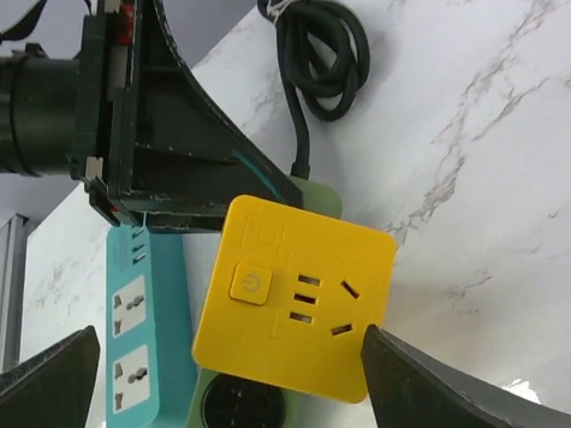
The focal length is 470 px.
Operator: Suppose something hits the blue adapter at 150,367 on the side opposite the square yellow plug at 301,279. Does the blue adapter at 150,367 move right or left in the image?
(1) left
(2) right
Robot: (2) right
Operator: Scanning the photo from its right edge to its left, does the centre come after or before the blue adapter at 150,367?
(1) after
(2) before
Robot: (2) before
